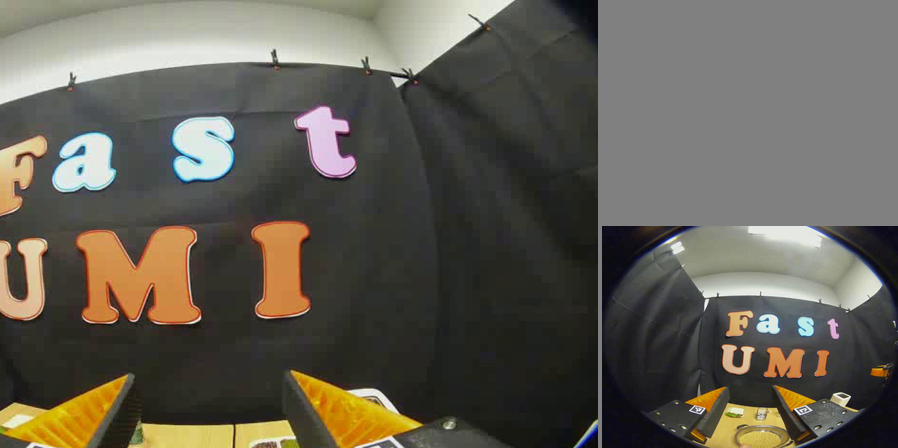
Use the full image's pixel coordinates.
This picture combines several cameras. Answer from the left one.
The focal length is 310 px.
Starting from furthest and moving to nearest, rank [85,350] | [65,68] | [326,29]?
[326,29], [65,68], [85,350]

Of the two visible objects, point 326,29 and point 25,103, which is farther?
point 326,29

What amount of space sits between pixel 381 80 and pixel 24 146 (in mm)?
1418

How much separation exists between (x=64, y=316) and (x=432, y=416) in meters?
1.26

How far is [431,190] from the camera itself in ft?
3.35

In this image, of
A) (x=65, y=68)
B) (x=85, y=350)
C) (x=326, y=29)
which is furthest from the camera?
(x=326, y=29)

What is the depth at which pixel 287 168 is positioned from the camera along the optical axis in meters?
0.92

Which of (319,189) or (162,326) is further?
(319,189)

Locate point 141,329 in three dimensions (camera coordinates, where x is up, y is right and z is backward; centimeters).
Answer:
(-33.4, -41.5, -70.8)

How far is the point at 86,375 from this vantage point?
0.63m

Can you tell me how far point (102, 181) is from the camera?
780mm

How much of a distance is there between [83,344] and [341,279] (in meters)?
0.79

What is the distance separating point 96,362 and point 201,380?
0.32 m

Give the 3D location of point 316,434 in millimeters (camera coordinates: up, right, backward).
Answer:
(-83, 13, -85)

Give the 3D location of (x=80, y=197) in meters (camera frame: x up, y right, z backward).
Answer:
(0.106, -0.647, -0.750)

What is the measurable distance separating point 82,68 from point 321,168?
115.2 cm

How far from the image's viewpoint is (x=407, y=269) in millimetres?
928

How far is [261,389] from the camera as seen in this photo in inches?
29.44

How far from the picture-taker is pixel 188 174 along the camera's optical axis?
0.84 meters

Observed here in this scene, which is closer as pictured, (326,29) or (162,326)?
(162,326)

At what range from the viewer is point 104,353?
66.3 centimetres

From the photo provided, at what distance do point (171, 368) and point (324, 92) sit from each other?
1.15m

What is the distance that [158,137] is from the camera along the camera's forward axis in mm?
859
